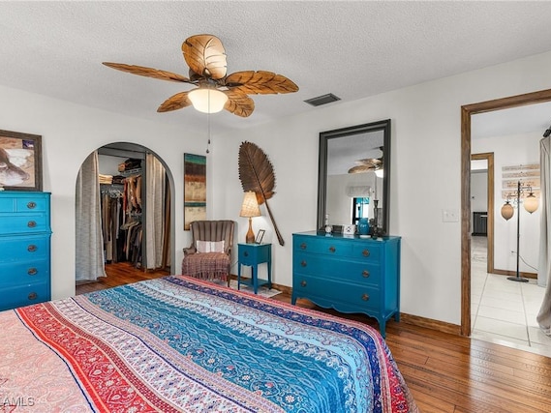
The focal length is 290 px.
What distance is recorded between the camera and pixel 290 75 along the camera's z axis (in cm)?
282

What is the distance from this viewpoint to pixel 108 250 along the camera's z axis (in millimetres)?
6037

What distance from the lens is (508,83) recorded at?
2.59 metres

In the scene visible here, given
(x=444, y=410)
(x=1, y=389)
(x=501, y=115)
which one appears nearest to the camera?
(x=1, y=389)

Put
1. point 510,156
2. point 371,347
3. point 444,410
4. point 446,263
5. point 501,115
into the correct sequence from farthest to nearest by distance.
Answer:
1. point 510,156
2. point 501,115
3. point 446,263
4. point 444,410
5. point 371,347

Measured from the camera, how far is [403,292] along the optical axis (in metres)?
3.13

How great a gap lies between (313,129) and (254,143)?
1076 mm

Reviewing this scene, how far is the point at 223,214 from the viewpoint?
5.06 meters

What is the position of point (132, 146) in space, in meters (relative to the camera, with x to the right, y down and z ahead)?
(-2.53, -1.06, 5.09)

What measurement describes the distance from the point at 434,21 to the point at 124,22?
216 centimetres

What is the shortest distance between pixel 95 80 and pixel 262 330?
9.89 ft

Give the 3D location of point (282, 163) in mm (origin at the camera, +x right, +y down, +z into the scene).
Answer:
(100, -629, 4254)

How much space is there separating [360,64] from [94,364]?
2.83m

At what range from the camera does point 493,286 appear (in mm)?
4452

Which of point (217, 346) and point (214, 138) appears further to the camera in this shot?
point (214, 138)

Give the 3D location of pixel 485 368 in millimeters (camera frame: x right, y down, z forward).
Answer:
(1632, 1256, 2226)

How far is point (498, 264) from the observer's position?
532cm

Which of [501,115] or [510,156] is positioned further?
[510,156]

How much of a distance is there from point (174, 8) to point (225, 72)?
49cm

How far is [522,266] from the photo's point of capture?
504 cm

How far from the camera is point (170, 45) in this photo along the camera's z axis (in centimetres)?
232

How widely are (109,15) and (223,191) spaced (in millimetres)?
3262

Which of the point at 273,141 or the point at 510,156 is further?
the point at 510,156
